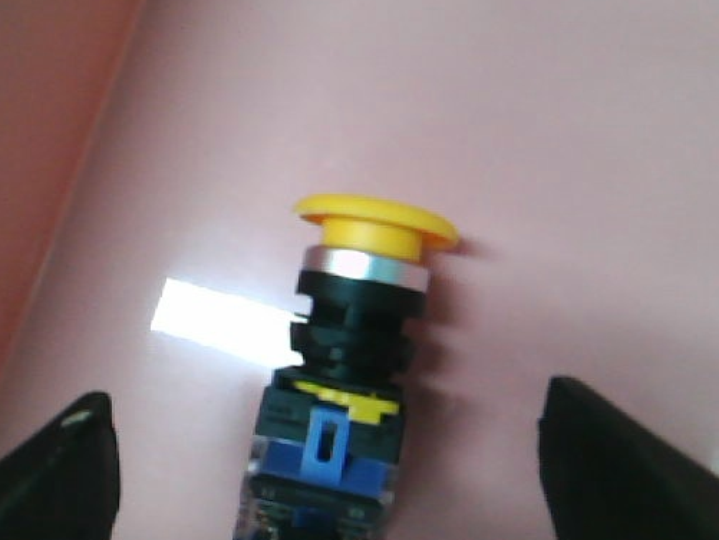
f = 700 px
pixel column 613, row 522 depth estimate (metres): 0.09
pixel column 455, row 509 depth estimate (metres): 0.16
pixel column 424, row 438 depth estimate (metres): 0.17
